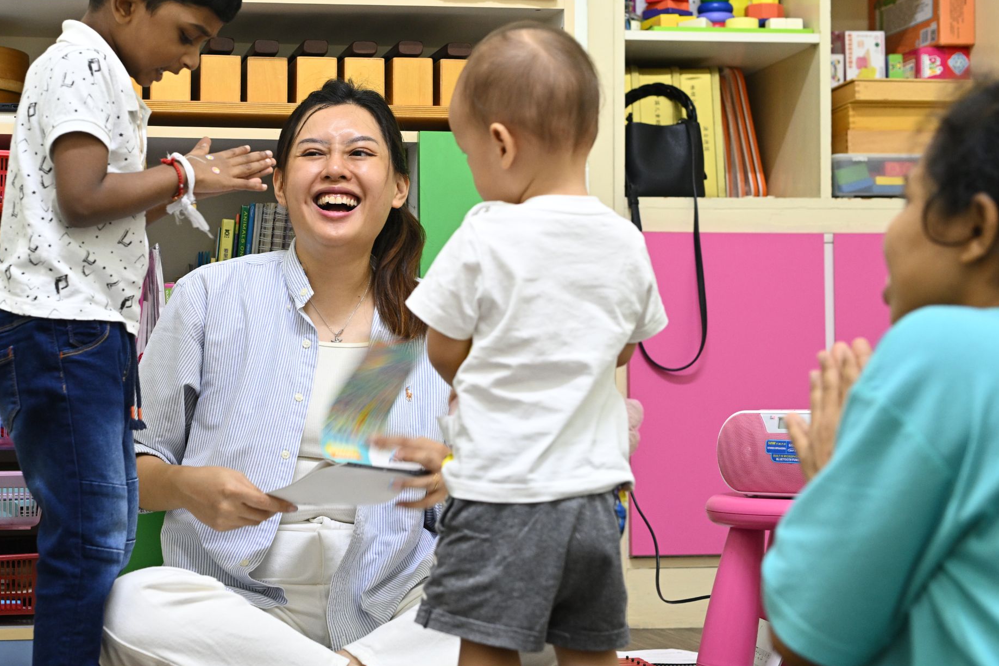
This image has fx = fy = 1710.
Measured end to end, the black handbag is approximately 51 cm.
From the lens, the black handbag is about 308 cm away.
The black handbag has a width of 14 cm.
